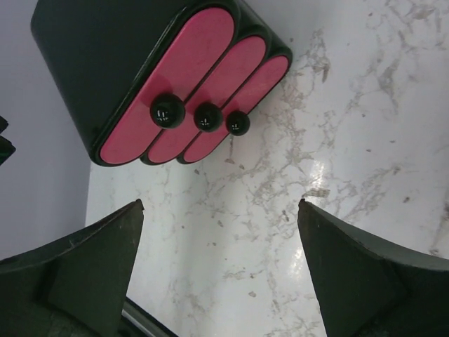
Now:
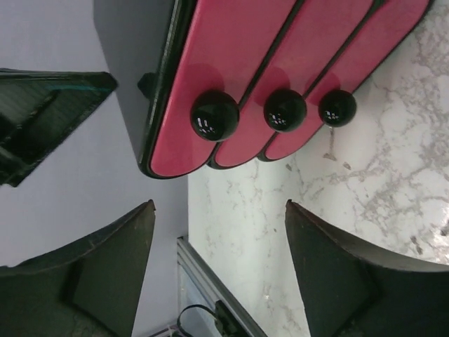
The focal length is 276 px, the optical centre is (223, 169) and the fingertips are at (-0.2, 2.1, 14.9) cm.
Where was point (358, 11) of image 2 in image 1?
[253, 64]
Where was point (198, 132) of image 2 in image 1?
[156, 120]
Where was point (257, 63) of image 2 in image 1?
[195, 84]
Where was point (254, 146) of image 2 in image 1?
[178, 146]
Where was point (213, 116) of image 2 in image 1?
[168, 110]
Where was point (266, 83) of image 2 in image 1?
[196, 99]
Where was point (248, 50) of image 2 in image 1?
[192, 73]
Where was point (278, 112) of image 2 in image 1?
[205, 117]
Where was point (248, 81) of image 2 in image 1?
[187, 95]
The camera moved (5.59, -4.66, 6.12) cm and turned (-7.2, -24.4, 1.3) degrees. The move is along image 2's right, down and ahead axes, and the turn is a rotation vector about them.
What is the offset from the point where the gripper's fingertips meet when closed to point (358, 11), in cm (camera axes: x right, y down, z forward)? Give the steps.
In image 1: (253, 64)
Lens distortion: small
With the camera's turn undone = (253, 64) rotated by (7.2, 24.4, -1.3) degrees = (390, -2)
Disparity in x = 390 - 358 = 32 px
Pixels from centre = 390 - 223 = 167 px
Depth = (focal length · move right - pixels from centre · move ahead) / disparity = (276 · 5.59 - 167 · 6.12) / 32 = (1542.84 - 1022.04) / 32 = 520.8 / 32 = 16.3 cm
Right of the camera ≈ 8.2 cm
Down from the camera ≈ -9.5 cm
From the fingertips = (right, down, depth) - fingertips = (8.2, -9.5, 16.3) - (-0.2, 2.1, 14.9) = (8.4, -11.6, 1.4) cm
Between the fingers? no
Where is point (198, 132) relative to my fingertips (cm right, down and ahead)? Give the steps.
In image 1: (156, 120)
Lens distortion: small
With the camera's turn undone = (156, 120) rotated by (7.2, 24.4, -1.3) degrees = (274, 84)
Disparity in x = 274 - 198 = 76 px
Pixels from centre = 274 - 223 = 51 px
Depth = (focal length · move right - pixels from centre · move ahead) / disparity = (276 · 5.59 - 51 · 6.12) / 76 = (1542.84 - 312.12) / 76 = 1230.72 / 76 = 16.2 cm
Right of the camera = (x - centre x) · depth / focal length = (198 - 223) · 16.2 / 276 = -1.5 cm
Down from the camera = (y - centre y) · depth / focal length = (132 - 169) · 16.2 / 276 = -2.2 cm
From the fingertips = (right, down, depth) - fingertips = (-1.5, -2.2, 16.2) - (-0.2, 2.1, 14.9) = (-1.3, -4.3, 1.3) cm
Between the fingers? no
